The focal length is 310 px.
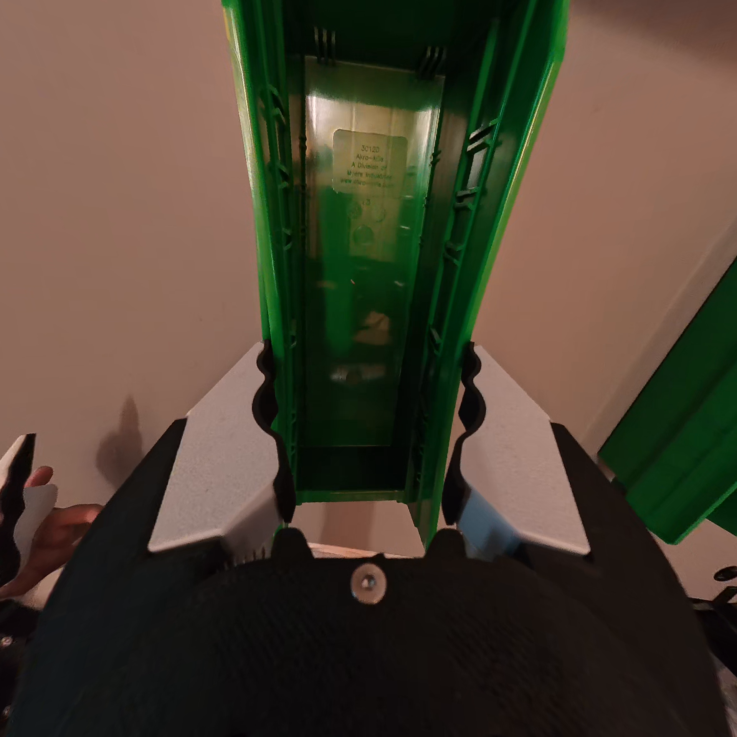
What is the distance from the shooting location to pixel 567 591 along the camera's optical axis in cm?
5.2

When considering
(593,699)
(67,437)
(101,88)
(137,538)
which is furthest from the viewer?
(67,437)

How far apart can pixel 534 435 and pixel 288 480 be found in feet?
0.212

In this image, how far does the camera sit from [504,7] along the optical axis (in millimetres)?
117

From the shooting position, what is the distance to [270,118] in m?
0.118

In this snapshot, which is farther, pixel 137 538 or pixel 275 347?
pixel 275 347

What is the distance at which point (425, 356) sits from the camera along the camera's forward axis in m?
0.179

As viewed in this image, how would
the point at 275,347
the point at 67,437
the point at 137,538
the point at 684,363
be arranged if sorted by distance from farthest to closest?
the point at 67,437 > the point at 684,363 > the point at 275,347 > the point at 137,538

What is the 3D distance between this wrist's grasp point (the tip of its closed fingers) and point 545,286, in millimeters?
184

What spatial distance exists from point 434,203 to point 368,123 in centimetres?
5.5

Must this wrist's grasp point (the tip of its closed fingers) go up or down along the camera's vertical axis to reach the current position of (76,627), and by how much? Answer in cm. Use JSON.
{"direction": "down", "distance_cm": 5.4}

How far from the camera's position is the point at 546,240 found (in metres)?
0.237

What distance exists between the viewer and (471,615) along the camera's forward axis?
4.6cm

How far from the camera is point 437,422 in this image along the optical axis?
0.162 meters

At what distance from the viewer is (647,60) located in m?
0.191

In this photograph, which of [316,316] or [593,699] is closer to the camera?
[593,699]

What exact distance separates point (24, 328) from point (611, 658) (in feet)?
1.310

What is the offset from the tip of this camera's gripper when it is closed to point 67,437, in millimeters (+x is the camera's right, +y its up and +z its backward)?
(-306, -84, -162)

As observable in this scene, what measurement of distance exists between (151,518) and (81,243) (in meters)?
0.274

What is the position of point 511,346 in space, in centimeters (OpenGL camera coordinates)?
(12.8, 1.9, -27.6)

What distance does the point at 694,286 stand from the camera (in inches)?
9.96

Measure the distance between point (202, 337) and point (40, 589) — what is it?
0.675 feet

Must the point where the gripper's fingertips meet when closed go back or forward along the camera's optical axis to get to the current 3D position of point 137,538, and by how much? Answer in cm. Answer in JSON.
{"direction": "back", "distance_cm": 9.3}

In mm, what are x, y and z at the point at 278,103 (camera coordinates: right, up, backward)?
(-37, 110, -128)

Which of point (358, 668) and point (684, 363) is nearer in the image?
point (358, 668)

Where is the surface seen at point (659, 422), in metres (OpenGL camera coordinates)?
(0.258, -0.048, -0.275)

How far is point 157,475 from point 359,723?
2.40 inches
